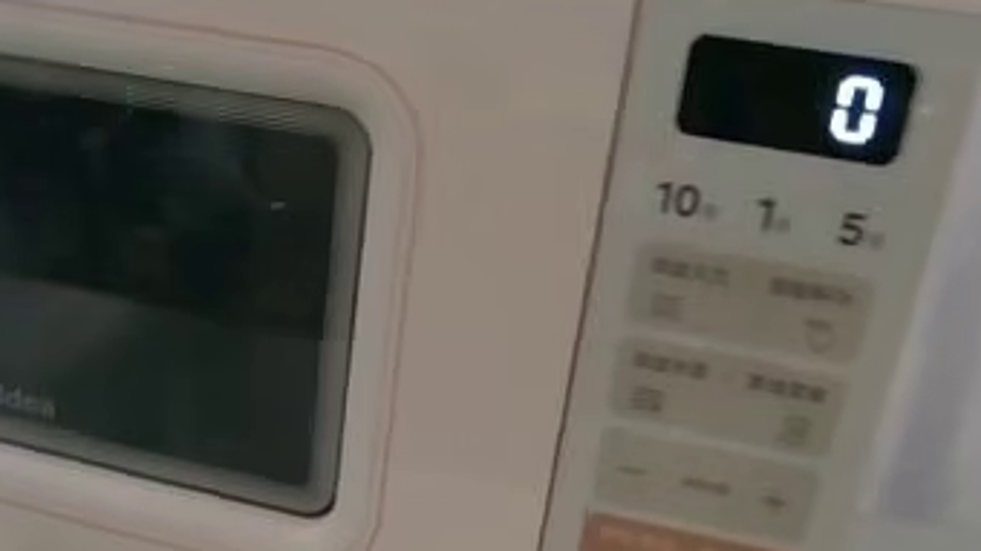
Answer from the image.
Query: narrower than 3.6 cm, the display at pixel (760, 96)? Return a boolean.
Result: true
Query: What's the distance from my viewpoint to the display at pixel (760, 96) (centimeters)? Answer in a sentence.
Result: Looking through the camera, the display at pixel (760, 96) is about 27.1 cm away.
